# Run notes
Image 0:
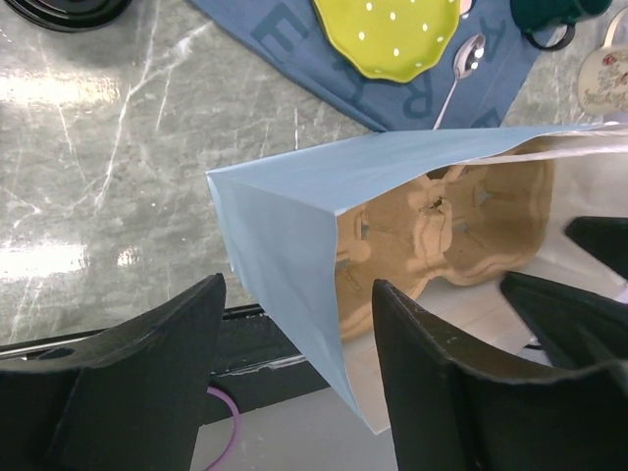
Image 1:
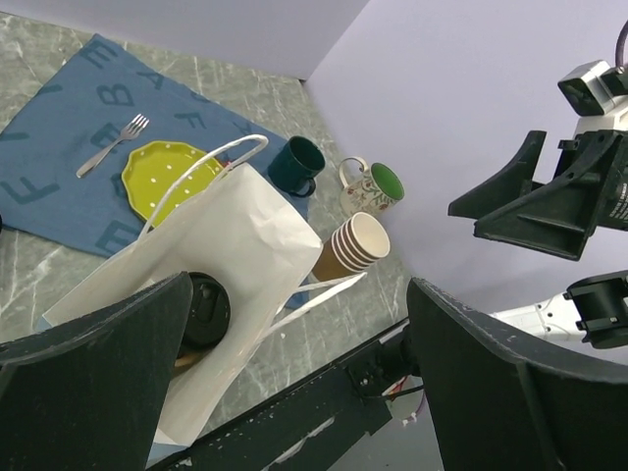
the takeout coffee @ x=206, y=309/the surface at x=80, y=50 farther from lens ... surface at x=80, y=50
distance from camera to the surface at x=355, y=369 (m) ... 0.662
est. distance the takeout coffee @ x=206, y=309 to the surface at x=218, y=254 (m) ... 0.062
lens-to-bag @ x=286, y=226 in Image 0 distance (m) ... 0.187
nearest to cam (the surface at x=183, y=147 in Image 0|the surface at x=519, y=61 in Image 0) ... surface at x=183, y=147 in Image 0
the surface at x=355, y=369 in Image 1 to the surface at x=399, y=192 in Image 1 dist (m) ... 0.415
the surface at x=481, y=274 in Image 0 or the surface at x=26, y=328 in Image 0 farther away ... surface at x=26, y=328 in Image 0
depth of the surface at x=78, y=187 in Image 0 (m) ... 0.337
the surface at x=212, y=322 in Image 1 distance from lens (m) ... 0.421
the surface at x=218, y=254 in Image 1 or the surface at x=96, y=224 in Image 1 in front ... surface at x=218, y=254 in Image 1
